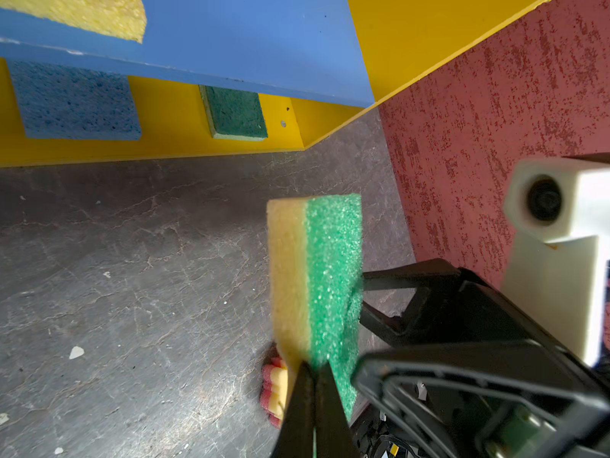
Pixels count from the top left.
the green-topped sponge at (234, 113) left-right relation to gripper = left
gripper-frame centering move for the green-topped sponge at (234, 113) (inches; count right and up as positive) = (-3.6, 2.5)
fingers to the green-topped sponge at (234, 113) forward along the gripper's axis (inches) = 10.8
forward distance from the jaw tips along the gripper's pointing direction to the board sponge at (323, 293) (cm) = 1.1
